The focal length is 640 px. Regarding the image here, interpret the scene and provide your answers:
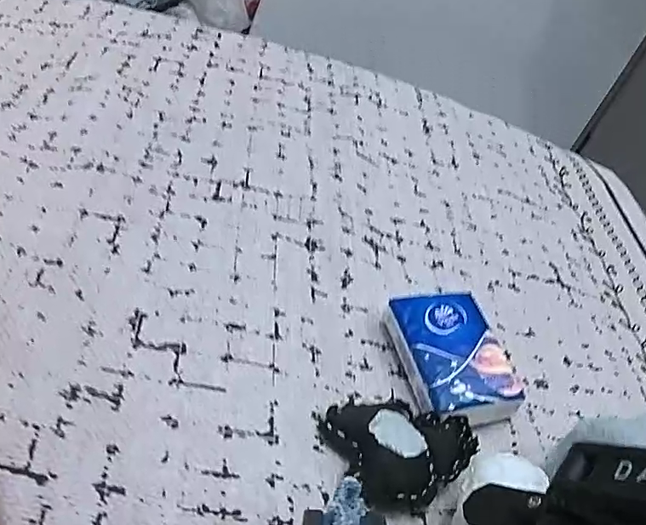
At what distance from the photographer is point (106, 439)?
22.3cm

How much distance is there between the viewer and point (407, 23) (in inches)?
57.97

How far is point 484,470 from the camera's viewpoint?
0.243 m

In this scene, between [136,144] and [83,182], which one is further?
[136,144]

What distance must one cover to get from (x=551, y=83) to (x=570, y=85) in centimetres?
5.6

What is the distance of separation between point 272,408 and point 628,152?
141.6 cm

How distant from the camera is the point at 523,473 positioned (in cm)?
24.2

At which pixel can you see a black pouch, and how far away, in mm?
(397, 446), 256 mm

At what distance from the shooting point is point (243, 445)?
244 millimetres

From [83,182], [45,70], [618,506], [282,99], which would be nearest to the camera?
[618,506]

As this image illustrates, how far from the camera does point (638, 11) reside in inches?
54.90

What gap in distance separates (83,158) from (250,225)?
0.110 metres

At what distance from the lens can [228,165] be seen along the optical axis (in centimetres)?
39.9

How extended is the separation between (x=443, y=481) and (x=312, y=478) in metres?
0.060

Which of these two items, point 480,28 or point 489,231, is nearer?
point 489,231

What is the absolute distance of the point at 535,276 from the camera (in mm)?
436

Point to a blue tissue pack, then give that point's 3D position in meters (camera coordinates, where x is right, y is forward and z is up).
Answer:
(453, 356), at (0.064, 0.304, -0.045)

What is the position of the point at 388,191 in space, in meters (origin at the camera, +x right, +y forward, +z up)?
(0.046, 0.451, 0.051)

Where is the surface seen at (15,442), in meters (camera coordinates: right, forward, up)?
(-0.112, 0.203, -0.061)

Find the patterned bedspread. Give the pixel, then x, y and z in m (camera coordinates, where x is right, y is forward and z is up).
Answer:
(183, 190), at (-0.081, 0.366, 0.044)
